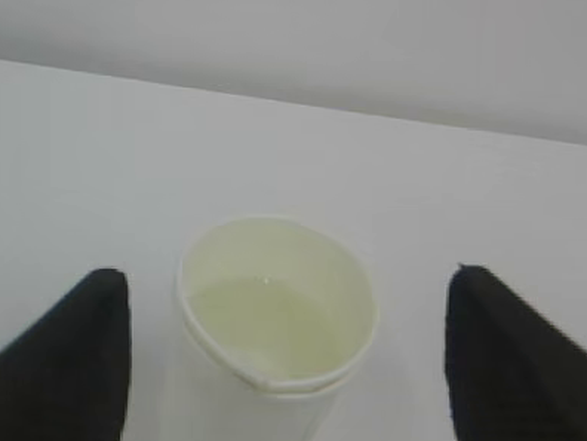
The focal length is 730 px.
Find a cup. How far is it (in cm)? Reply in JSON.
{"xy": [274, 306], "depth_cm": 26.9}
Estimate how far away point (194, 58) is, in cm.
50.9
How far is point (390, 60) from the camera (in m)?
0.526
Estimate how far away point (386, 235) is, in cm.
41.7
